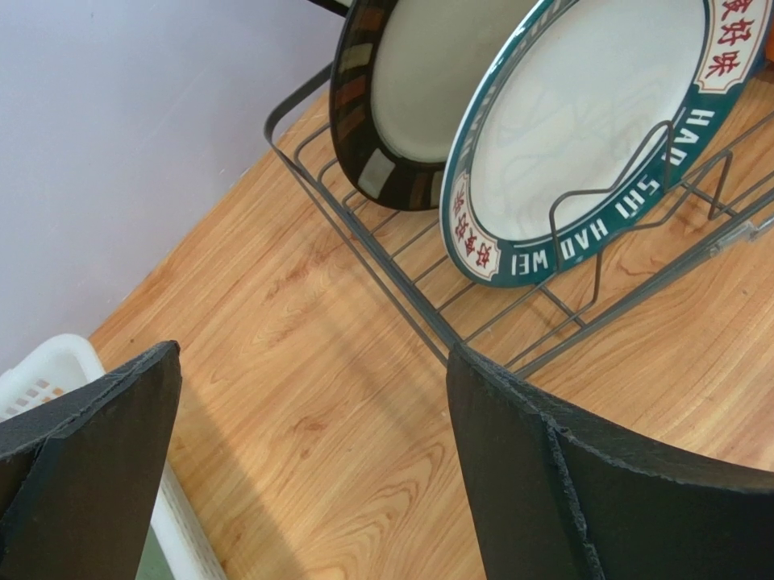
Prompt: If this image were displayed mirrored, would the part of the green-rimmed round plate near 580,134 show up on the left or right half?
Response: left

Prompt: To put the green-rimmed round plate near 580,134 at the image centre by sliding the object itself, should it move right or left?
Response: left

